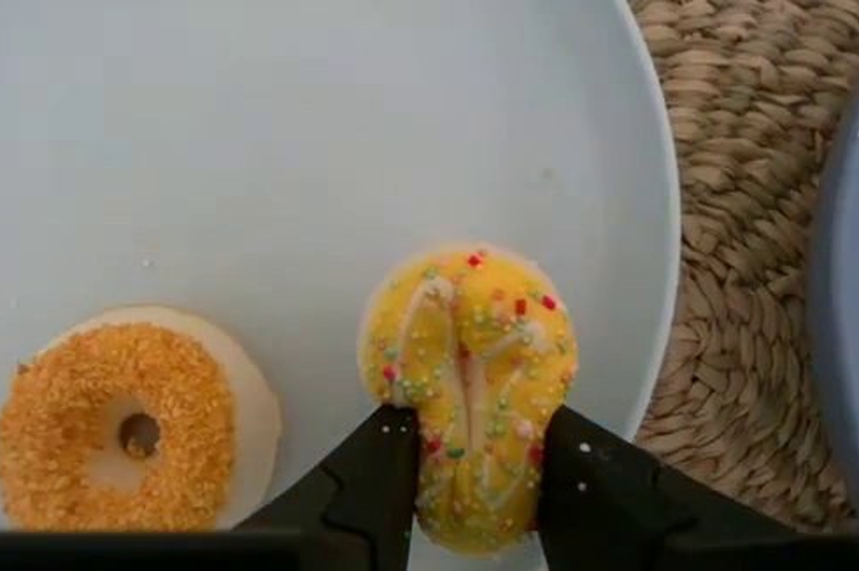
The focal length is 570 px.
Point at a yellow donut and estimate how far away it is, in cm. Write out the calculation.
Location: (468, 338)
Edges: (428, 254), (532, 517)
Size in pixels = sqrt((532 - 428)**2 + (517 - 254)**2) = 283 px
Real size ~ 4.4 cm
Depth = focal length * real size / size in pixels = 570 * 4.4 / 283 = 8.9 cm
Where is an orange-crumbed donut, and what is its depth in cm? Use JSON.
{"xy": [118, 361], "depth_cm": 9.5}
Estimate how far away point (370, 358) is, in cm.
9.4
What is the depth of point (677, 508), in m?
0.06
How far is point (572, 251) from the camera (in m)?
0.11
